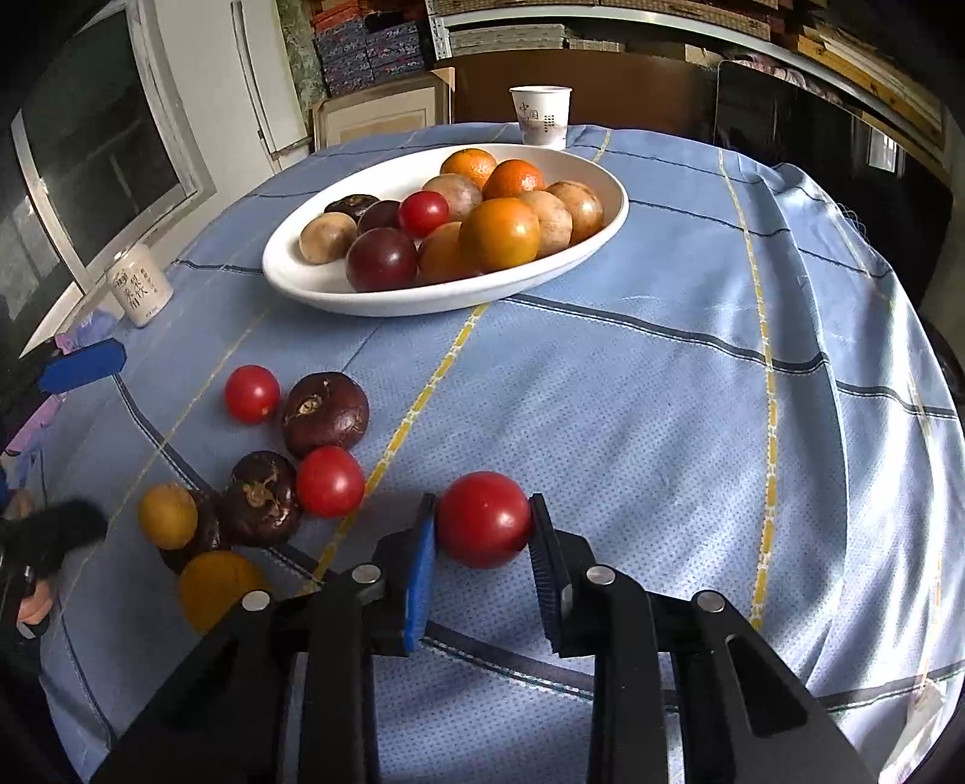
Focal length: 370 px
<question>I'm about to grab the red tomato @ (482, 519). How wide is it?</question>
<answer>2.8 cm</answer>
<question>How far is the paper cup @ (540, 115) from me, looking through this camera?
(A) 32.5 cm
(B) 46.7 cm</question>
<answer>(A)</answer>
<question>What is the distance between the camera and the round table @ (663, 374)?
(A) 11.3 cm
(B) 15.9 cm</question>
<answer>(B)</answer>
